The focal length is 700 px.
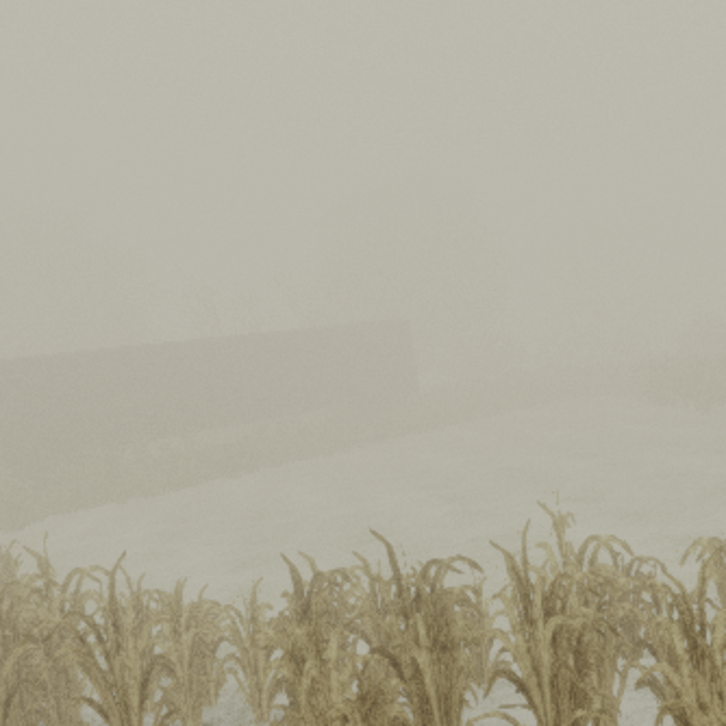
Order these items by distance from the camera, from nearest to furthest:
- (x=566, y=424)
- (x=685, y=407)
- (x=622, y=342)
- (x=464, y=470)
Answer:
(x=464, y=470) < (x=685, y=407) < (x=566, y=424) < (x=622, y=342)

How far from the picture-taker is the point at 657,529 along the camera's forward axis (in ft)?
38.4

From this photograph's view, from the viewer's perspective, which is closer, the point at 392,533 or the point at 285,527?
the point at 392,533

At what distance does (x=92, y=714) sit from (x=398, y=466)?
18045mm

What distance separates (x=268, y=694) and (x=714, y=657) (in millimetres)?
4630

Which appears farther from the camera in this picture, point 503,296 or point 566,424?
point 503,296

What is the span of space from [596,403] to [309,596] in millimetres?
30150

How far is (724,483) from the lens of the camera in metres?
13.7

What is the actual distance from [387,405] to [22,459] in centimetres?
1641

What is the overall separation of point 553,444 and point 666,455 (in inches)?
233

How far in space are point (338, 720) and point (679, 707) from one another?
232 cm

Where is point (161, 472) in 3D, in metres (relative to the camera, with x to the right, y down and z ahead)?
(-7.37, 4.24, 26.73)

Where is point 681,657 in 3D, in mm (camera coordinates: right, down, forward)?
(1896, 1758, 3806)

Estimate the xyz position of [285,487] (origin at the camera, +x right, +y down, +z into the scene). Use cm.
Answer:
(-266, 458, 2506)

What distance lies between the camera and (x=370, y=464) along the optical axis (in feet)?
89.2

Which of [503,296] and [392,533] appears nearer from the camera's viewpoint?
[392,533]

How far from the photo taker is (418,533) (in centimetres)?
1511

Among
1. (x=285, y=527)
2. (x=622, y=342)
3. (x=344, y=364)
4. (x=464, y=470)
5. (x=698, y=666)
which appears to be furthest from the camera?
(x=622, y=342)

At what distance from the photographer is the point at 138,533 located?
21.0 metres
